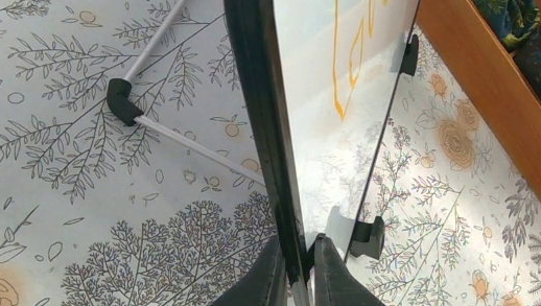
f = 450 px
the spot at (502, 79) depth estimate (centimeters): 37.3
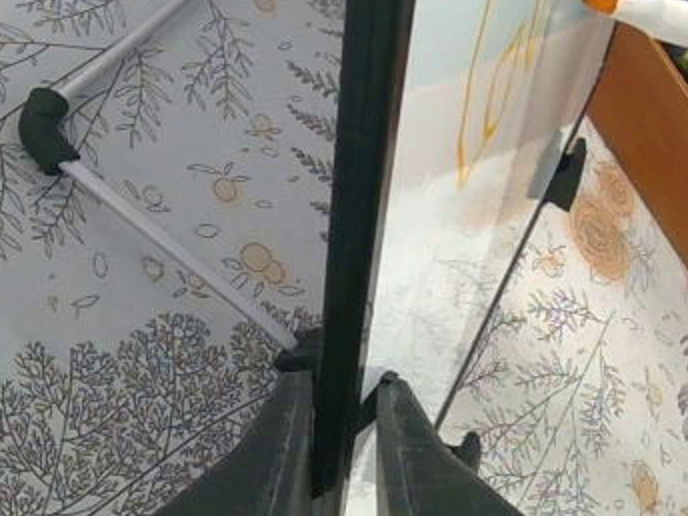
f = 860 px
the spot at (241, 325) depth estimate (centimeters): 26.1
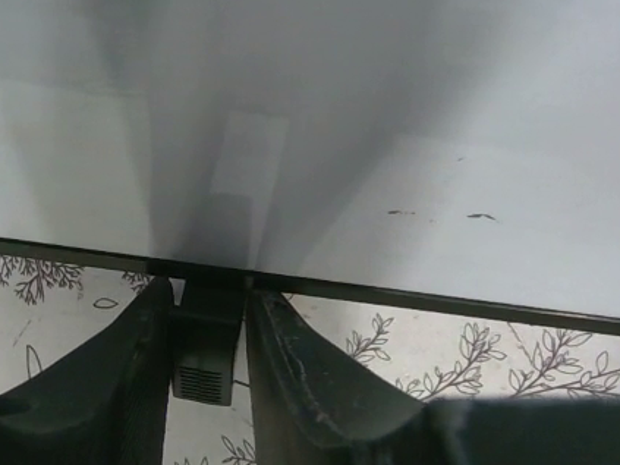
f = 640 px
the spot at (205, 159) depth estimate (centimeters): 9.8
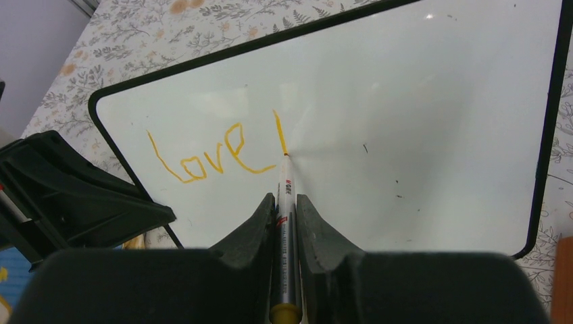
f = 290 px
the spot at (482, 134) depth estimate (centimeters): 18.4
